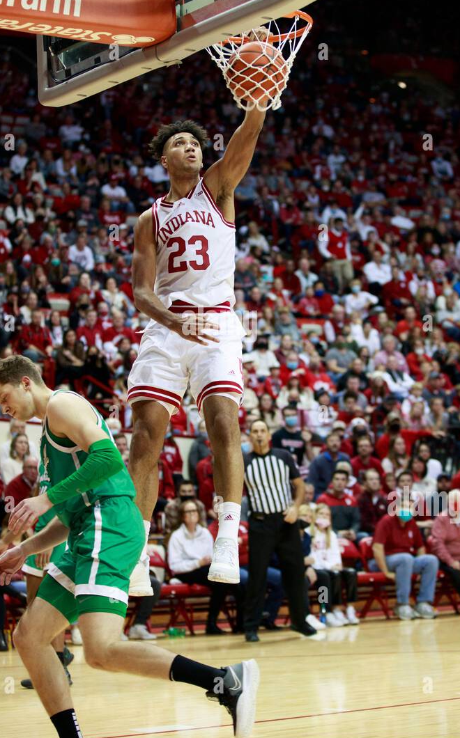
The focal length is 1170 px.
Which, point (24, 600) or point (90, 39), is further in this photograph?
point (24, 600)

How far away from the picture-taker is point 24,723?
739 centimetres

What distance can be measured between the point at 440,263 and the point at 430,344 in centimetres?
290

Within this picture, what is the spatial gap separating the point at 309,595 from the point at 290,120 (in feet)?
43.5

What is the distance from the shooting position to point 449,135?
1055 inches

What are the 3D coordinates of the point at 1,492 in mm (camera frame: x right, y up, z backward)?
(-2624, -1417, -13360)

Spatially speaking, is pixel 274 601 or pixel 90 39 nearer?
pixel 90 39

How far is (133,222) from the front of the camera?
19882 mm

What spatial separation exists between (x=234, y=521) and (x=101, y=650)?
4.45ft

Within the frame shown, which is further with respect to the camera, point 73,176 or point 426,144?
point 426,144

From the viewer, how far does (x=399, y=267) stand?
21510mm

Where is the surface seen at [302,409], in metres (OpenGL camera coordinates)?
(1.03, -0.57, -16.56)

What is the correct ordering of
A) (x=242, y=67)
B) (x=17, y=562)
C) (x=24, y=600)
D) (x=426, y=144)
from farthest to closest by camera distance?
(x=426, y=144) → (x=24, y=600) → (x=242, y=67) → (x=17, y=562)

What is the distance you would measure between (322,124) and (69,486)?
2102 cm

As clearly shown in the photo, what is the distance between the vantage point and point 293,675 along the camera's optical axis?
31.2 feet

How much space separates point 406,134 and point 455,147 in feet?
3.84

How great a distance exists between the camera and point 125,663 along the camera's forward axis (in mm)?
5002

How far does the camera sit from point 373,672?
376 inches

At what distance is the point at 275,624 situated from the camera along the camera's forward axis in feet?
44.5

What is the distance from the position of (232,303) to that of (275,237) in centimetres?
1503

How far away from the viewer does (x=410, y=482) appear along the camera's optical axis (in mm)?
15022

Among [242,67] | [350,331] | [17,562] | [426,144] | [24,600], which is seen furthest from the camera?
[426,144]

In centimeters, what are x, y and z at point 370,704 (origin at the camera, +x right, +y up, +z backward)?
(94, -224, -781)
